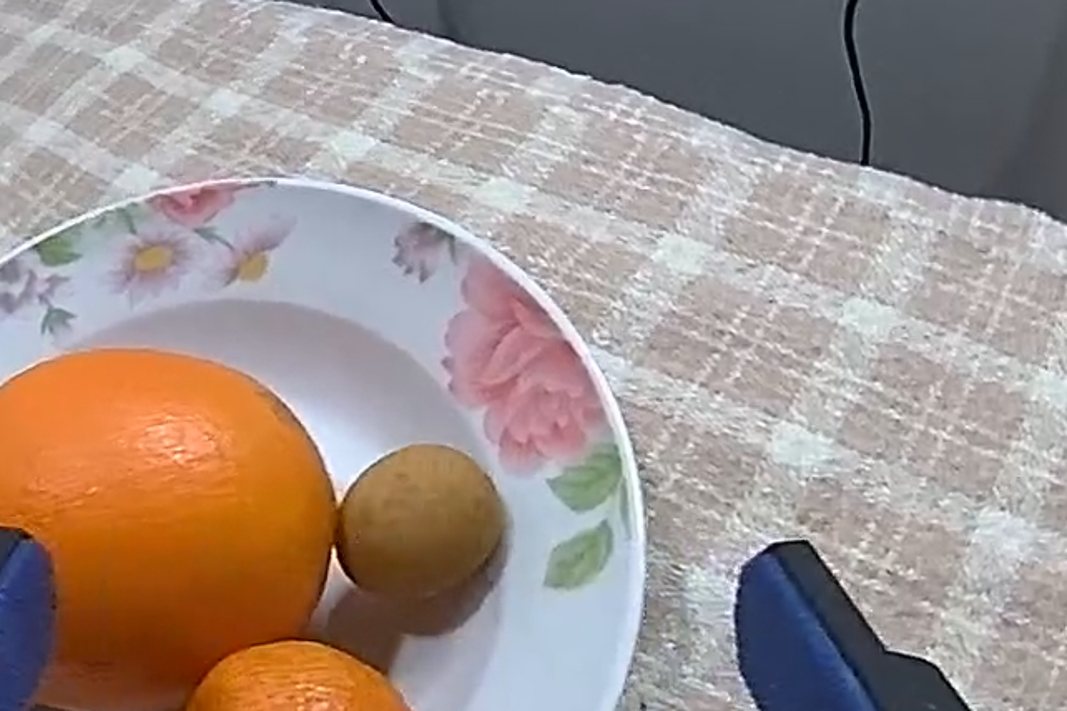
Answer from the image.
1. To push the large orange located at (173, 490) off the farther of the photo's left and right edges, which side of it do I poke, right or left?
Left
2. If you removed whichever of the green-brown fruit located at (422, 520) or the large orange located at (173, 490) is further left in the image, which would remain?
The green-brown fruit
